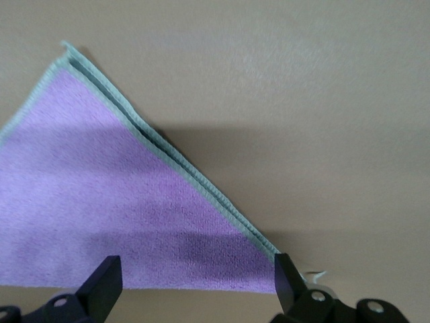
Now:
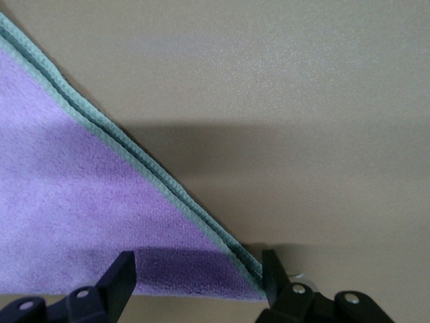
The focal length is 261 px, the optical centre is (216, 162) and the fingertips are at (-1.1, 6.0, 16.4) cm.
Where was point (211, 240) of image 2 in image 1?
[237, 228]
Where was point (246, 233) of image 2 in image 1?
[264, 222]
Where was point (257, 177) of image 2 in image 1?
[269, 173]
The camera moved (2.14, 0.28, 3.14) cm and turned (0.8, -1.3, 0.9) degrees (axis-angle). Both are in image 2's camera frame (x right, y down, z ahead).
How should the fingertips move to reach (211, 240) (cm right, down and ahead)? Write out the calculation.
Same point in image 1: (237, 228)
Lens distortion: small
Without the rotation = (237, 228) rotated by (-0.8, 1.3, -0.9) degrees = (244, 232)
Parallax in x = 244 − 211 = 33 px
Pixels from centre = 244 − 216 = 28 px
Depth = (focal length × move right − pixels from centre × move ahead) / parallax = (261 × 2.14 − 28 × 3.14) / 33 = (558.54 − 87.92) / 33 = 470.62 / 33 = 14.3 cm
Right of the camera = (x − centre x) × depth / focal length = (211 − 216) × 14.3 / 261 = -0.3 cm
Down from the camera = (y − centre y) × depth / focal length = (240 − 162) × 14.3 / 261 = 4.3 cm
From the fingertips = (right, down, depth) − fingertips = (-0.3, 4.3, 14.3) − (-1.1, 6.0, 16.4) = (0.8, -1.7, -2.1) cm
Between the fingers? no
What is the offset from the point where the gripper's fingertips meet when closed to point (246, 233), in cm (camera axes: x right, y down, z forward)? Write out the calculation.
Same point in image 1: (264, 222)
Lens distortion: small
Without the rotation = (264, 222) rotated by (-0.8, 1.3, -0.9) degrees = (271, 225)
Parallax in x = 271 − 246 = 25 px
Pixels from centre = 271 − 216 = 55 px
Depth = (focal length × move right − pixels from centre × move ahead) / parallax = (261 × 2.14 − 55 × 3.14) / 25 = (558.54 − 172.7) / 25 = 385.84 / 25 = 15.4 cm
Right of the camera = (x − centre x) × depth / focal length = (246 − 216) × 15.4 / 261 = 1.8 cm
Down from the camera = (y − centre y) × depth / focal length = (233 − 162) × 15.4 / 261 = 4.2 cm
From the fingertips = (right, down, depth) − fingertips = (1.8, 4.2, 15.4) − (-1.1, 6.0, 16.4) = (2.9, -1.8, -1.0) cm
Between the fingers? no
